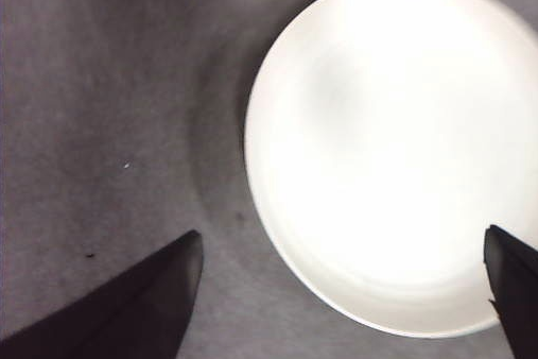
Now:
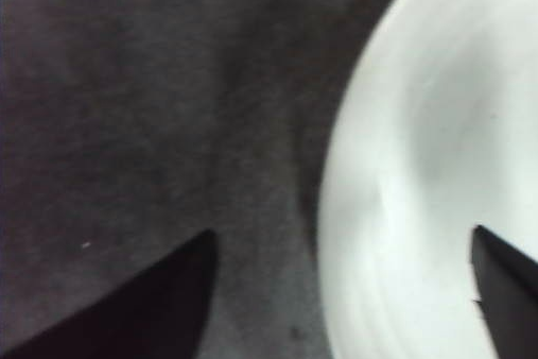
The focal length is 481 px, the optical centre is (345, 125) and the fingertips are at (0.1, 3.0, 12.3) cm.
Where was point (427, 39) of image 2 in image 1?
[297, 57]
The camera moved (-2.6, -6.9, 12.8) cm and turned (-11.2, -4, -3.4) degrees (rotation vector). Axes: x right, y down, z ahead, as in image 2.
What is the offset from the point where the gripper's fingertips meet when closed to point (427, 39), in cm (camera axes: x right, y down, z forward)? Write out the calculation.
In image 1: (297, 57)
Lens distortion: small
Corrected for the turn = (297, 57) rotated by (11.2, 4, 3.4) degrees = (336, -44)
Shift in x = 336 - 427 = -91 px
Pixels from centre = 336 - 345 = -9 px
Depth = (focal length * move right - pixels from centre * move ahead) / shift = (481 * (-2.6) - (-9) * 12.8) / (-91) = (-1250.6 - (-115.2)) / (-91) = -1135.4 / (-91) = 12.5 cm
Right of the camera = (x - centre x) * depth / focal length = (427 - 345) * 12.5 / 481 = 2.1 cm
Down from the camera = (y - centre y) * depth / focal length = (39 - 125) * 12.5 / 481 = -2.2 cm
From the fingertips = (right, down, depth) - fingertips = (2.1, -2.2, 12.5) - (0.1, 3.0, 12.3) = (2.0, -5.2, 0.2) cm
Between the fingers? no
